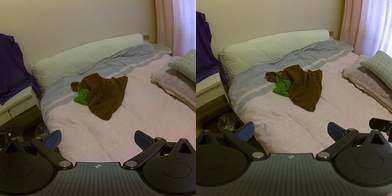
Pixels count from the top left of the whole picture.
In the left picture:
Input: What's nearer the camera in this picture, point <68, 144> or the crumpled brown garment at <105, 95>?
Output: point <68, 144>
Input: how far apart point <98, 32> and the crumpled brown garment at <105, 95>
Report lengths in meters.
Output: 0.921 m
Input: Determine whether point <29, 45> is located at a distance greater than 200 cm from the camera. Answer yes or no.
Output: no
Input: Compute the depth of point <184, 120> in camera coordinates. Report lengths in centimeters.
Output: 53.1 cm
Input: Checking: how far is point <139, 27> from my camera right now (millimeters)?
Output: 1447 mm
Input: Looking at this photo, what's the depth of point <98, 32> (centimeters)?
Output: 120.5 cm
